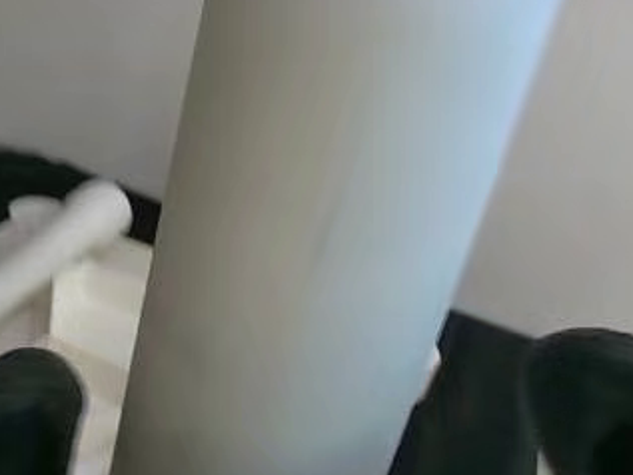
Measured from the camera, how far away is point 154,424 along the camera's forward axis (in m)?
0.086

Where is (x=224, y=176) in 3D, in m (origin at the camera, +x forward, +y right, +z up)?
(0.075, -0.008, 0.006)

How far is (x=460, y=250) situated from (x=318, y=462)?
1.02 inches

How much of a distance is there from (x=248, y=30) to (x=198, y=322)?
0.028 metres

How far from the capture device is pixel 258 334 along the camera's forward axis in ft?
0.254

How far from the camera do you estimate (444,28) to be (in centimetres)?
6.8

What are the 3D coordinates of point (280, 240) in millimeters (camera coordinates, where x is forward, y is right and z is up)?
(74, -3, 0)

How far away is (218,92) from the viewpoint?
0.075 m

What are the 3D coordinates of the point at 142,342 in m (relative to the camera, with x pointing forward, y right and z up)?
(0.089, -0.019, -0.012)

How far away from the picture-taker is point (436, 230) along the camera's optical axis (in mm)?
78

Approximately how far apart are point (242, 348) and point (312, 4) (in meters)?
0.032

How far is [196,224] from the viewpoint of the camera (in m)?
0.079

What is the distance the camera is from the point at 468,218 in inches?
3.19

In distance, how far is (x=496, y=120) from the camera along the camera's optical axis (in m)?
0.075

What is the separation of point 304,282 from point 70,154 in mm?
807

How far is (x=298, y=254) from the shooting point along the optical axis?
0.074 metres
